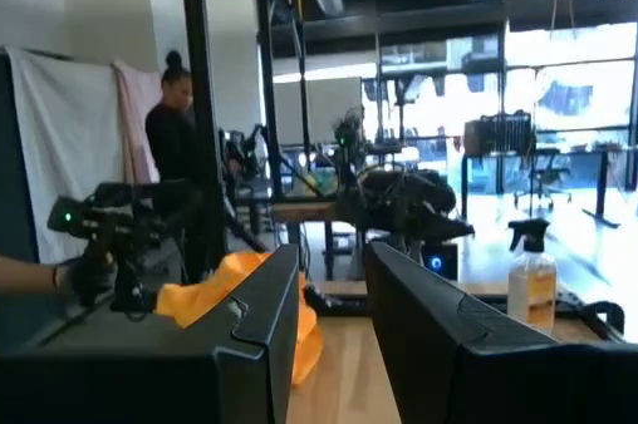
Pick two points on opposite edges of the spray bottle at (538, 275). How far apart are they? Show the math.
True span ≈ 8.0 cm
Endpoints: (509, 275), (555, 275)
Apparent span = 555 - 509 = 46 px
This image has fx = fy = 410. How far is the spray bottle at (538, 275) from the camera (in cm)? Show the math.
Distance = focal length * true span / apparent span = 410 * 8.0 / 46 = 71.3 cm
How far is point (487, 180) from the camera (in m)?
4.498
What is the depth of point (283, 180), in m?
2.435
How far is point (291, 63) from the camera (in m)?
3.601
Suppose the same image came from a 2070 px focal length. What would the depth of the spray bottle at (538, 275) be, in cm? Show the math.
Distance = focal length * true span / apparent span = 2070 * 8.0 / 46 = 360.0 cm
